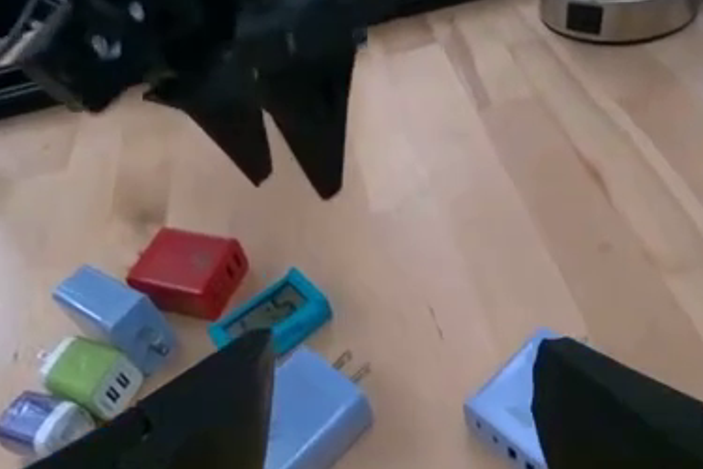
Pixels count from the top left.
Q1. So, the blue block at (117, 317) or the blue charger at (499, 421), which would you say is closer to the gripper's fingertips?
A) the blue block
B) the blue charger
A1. B

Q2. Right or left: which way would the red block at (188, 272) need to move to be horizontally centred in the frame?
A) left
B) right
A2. B

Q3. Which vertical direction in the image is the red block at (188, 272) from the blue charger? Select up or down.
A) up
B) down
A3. A

